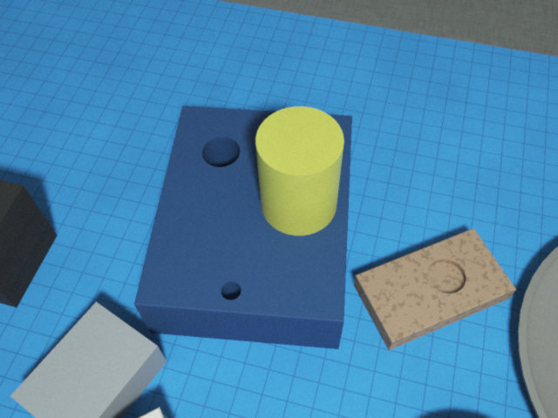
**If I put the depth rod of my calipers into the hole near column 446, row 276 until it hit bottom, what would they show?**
0.2 inches.

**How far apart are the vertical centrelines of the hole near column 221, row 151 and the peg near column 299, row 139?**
2.4 inches.

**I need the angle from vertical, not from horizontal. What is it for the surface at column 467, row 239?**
90°.

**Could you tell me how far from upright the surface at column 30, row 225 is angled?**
0°.

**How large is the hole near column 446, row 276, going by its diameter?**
0.9 inches.

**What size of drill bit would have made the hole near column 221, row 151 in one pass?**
0.9 inches.

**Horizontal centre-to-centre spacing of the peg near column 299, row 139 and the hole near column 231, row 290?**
2.7 inches.

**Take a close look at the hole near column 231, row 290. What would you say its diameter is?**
0.4 inches.

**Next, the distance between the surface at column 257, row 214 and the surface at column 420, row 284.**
4.2 inches.

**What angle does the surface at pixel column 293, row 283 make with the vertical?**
90°.

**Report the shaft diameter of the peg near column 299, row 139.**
1.8 inches.

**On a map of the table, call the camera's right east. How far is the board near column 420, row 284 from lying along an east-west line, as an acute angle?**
23°.

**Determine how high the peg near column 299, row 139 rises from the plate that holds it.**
2.3 inches.

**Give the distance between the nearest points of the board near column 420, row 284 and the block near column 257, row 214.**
0.3 inches.

